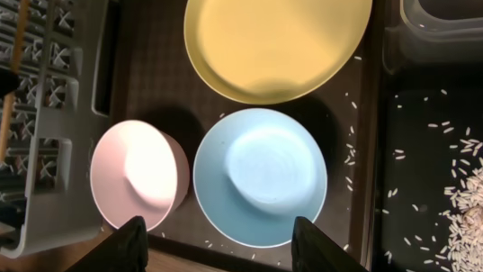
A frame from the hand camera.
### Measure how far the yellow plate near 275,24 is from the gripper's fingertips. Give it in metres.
0.258

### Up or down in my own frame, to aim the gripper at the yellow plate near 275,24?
up

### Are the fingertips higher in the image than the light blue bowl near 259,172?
no

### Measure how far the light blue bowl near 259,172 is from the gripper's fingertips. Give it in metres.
0.205

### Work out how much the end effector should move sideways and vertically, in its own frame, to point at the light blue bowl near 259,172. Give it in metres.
right: 0.043 / down: 0.086

